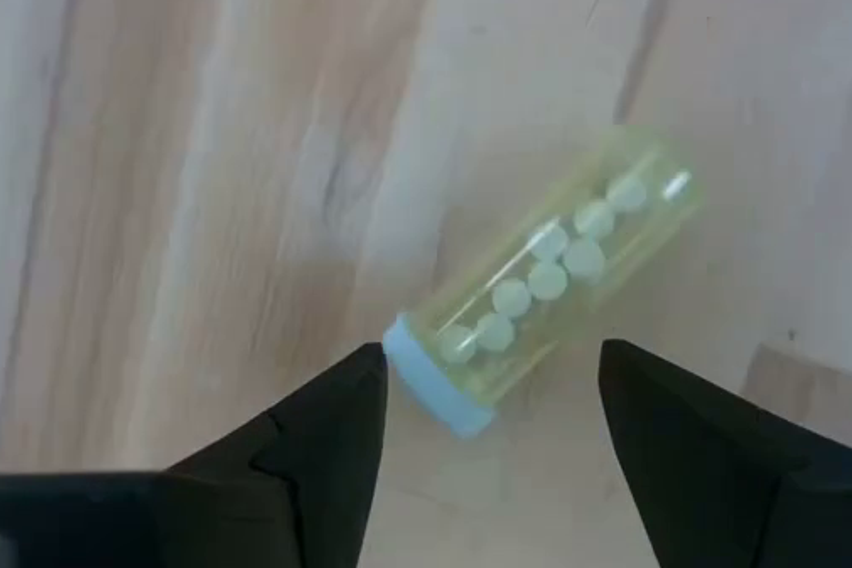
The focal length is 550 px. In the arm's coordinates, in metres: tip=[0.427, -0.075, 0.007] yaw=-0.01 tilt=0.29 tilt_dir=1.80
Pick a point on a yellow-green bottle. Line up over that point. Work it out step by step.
Yellow-green bottle: at (547, 297)
Where the gripper would land: (492, 365)
Gap right in the image ≈ 0.011 m
Gap up in the image ≈ 0.014 m
Image right, in the arm's axes = (cos(yaw), sin(yaw)) = (cos(-0.01), sin(-0.01)) = (1.000, -0.010)
Image up, in the arm's axes = (-sin(yaw), cos(yaw)) = (0.010, 1.000)
Move = gap right * image right + gap up * image up = 0.011 * (1.000, -0.010) + 0.014 * (0.010, 1.000) = (0.011, 0.014) m
Target = tip + move = (0.427, -0.075) + (0.011, 0.014) = (0.438, -0.061) m
Length of the move = sqrt(0.011^2 + 0.014^2) = 0.018 m
Lined up to begin with (within 0.02 m)? 0.018 < 0.02, so yes
